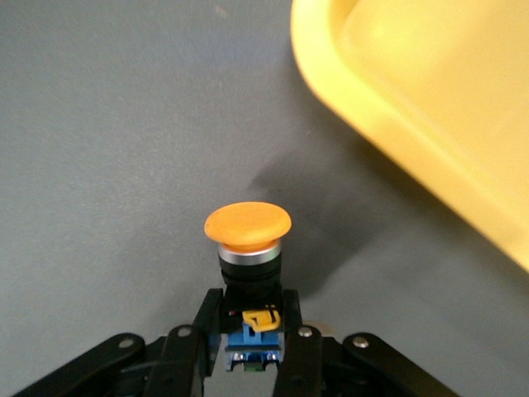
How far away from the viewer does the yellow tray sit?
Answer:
6.1 inches
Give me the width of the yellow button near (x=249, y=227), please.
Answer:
1.5 inches
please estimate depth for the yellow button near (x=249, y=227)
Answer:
5.4 inches
